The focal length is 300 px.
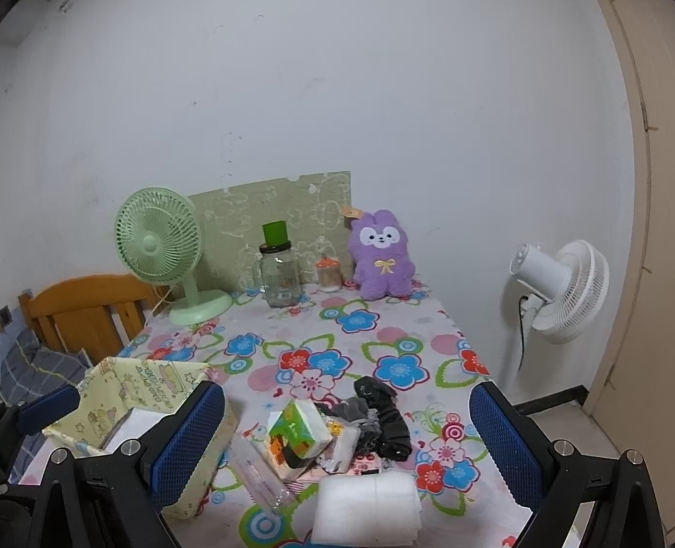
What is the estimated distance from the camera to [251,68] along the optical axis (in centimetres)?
60.3

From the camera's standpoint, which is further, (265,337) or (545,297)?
(545,297)

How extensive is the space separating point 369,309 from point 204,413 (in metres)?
0.522

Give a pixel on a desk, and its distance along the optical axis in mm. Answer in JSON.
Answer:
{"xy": [387, 350], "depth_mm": 452}

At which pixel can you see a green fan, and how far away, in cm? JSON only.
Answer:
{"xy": [159, 245], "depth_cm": 51.6}

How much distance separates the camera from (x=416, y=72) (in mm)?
610

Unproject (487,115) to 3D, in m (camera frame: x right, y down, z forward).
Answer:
(0.397, -0.440, 0.641)

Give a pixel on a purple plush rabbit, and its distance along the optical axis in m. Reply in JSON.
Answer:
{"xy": [384, 259], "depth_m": 0.638}

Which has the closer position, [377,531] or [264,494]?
[377,531]

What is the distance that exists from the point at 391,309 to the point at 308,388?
267 mm

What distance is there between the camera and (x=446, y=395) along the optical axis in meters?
0.337

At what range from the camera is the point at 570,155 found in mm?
656

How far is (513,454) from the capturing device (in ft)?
0.214

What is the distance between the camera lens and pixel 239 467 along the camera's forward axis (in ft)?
0.789

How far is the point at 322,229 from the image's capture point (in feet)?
2.457

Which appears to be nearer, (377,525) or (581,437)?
(377,525)

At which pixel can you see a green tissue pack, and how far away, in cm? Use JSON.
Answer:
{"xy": [299, 432], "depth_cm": 23.2}

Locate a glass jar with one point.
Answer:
[279, 276]

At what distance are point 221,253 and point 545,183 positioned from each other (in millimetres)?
959

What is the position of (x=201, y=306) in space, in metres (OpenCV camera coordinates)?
(-0.330, 0.072, 0.658)

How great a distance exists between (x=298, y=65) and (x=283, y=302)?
593 millimetres

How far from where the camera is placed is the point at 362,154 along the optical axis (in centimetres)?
68.8
